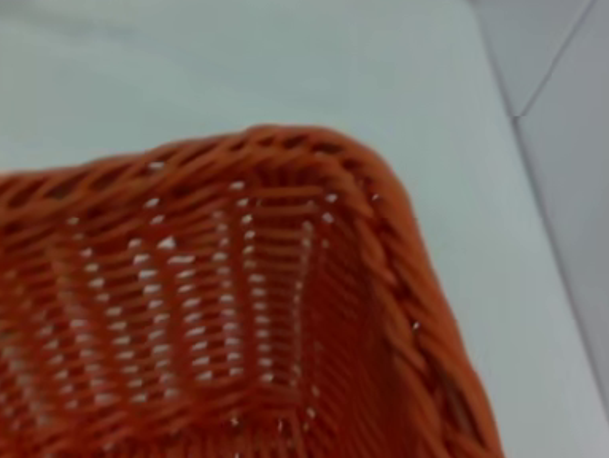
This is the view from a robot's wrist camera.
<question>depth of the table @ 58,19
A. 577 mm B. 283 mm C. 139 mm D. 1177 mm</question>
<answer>A</answer>
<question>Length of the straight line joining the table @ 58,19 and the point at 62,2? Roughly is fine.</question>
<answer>21 mm</answer>
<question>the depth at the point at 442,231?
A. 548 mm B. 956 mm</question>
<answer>A</answer>
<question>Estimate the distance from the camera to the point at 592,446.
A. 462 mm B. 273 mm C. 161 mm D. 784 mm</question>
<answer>A</answer>
